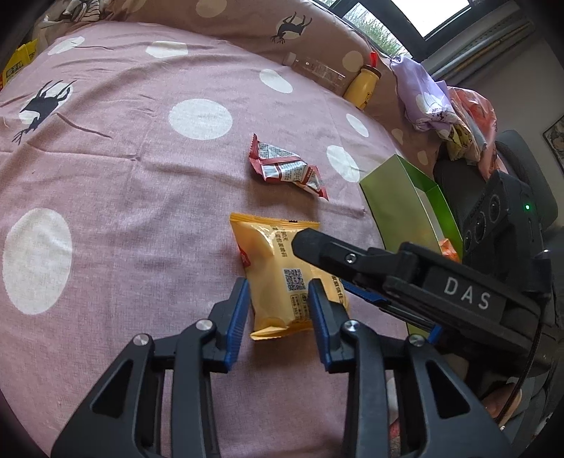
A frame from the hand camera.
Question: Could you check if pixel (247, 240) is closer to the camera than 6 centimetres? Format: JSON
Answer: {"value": false}

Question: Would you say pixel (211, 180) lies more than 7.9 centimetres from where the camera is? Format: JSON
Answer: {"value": true}

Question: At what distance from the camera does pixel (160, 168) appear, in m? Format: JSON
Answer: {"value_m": 0.141}

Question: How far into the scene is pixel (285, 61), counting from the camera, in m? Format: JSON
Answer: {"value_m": 0.391}

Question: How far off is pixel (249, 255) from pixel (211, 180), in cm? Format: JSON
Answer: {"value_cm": 7.0}

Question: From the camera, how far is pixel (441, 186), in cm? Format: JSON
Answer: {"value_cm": 71.6}

